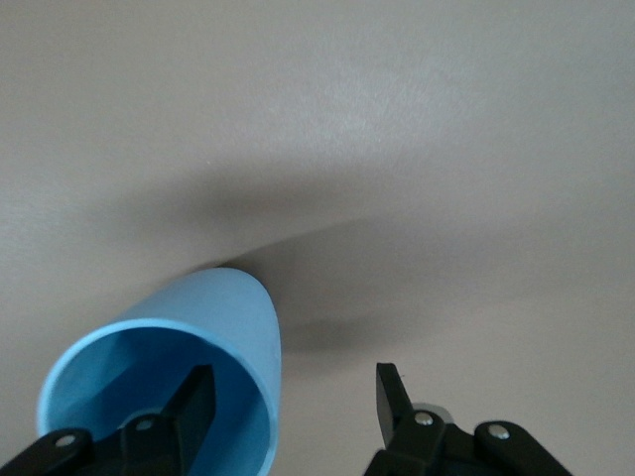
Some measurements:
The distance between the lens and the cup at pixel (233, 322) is 14.1 cm.
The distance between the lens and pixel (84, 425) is 14.2 cm.
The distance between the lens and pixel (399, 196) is 21.8 cm.
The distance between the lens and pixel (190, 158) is 21.2 cm.
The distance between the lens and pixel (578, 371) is 24.2 cm.
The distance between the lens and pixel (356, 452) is 25.0 cm.
